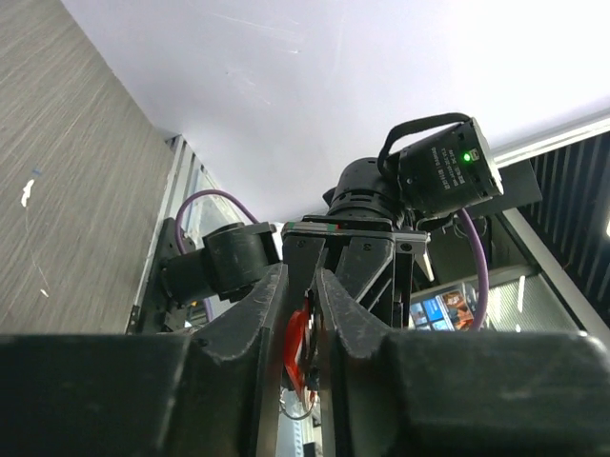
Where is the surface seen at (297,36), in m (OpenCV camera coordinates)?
(-0.011, -0.306, 0.587)

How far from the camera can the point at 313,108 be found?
26.76 inches

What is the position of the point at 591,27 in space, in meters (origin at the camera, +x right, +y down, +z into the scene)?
(0.475, -0.336, 0.614)

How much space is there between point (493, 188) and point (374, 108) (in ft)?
1.615

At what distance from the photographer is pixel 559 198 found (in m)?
3.635

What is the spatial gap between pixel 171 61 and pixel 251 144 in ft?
0.654

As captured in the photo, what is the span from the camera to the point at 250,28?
570 millimetres

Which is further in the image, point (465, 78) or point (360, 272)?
point (465, 78)

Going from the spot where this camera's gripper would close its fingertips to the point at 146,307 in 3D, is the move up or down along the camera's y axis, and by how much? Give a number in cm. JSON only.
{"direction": "down", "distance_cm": 7.0}

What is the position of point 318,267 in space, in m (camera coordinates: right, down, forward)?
(0.007, 0.018, 0.179)

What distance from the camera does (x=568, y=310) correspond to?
3779 millimetres

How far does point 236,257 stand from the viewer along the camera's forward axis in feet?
1.364

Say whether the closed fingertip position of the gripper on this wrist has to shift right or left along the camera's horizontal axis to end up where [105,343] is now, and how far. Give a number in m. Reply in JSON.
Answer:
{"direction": "left", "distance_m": 0.016}

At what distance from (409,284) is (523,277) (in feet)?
15.724

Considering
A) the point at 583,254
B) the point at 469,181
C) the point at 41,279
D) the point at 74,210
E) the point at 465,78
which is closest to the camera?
the point at 469,181

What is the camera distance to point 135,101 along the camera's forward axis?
2.044 feet

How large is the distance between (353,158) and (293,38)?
26.6 centimetres

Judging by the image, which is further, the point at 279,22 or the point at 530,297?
the point at 530,297

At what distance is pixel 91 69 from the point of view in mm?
484

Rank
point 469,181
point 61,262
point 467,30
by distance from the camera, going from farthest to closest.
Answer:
point 467,30
point 61,262
point 469,181

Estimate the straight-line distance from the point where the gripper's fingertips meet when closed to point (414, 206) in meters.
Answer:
0.143

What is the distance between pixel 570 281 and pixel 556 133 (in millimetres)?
3857

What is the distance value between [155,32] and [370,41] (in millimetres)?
334

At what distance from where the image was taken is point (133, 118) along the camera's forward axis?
1.797ft

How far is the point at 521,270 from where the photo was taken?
433.9 cm

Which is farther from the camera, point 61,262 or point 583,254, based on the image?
point 583,254

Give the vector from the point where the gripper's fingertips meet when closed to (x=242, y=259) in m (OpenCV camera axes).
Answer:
(-0.067, 0.016, 0.266)
